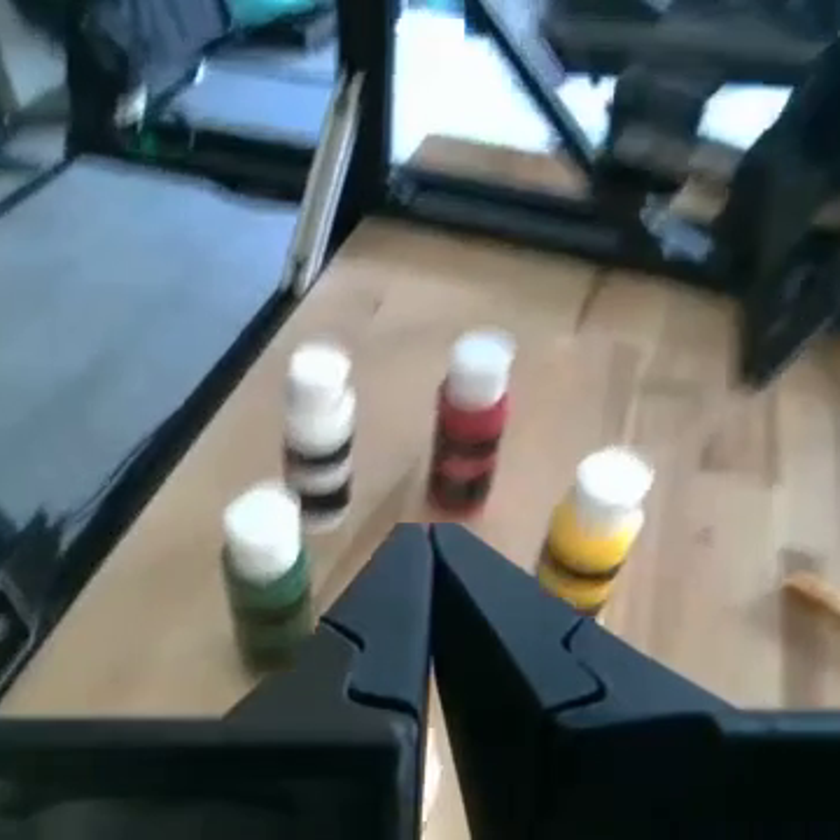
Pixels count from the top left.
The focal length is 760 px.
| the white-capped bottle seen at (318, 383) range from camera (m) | 0.322 |
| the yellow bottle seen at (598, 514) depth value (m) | 0.285 |
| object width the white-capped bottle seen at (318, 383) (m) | 0.031 |
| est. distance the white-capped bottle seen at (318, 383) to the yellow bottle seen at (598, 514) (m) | 0.125 |
